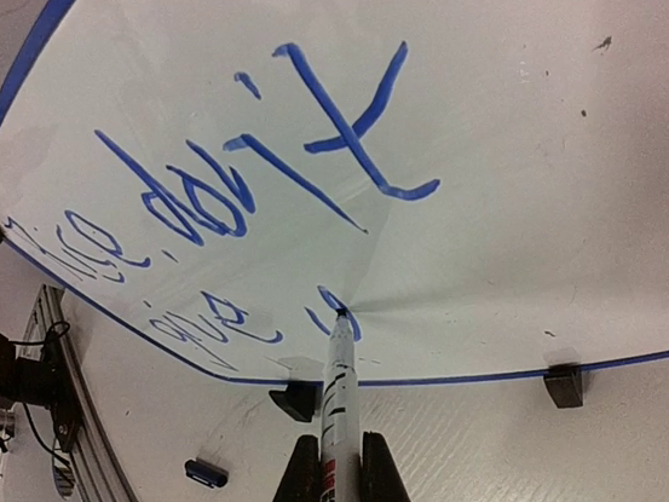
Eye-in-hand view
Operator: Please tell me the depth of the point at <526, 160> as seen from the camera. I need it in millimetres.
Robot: 79 mm
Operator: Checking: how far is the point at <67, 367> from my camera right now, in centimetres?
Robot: 48.0 cm
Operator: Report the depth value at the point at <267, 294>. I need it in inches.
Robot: 6.1 in
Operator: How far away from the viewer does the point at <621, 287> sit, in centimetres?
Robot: 10.6 cm
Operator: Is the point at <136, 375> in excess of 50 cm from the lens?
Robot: no
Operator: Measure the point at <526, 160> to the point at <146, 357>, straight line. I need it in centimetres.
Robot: 40.2 cm
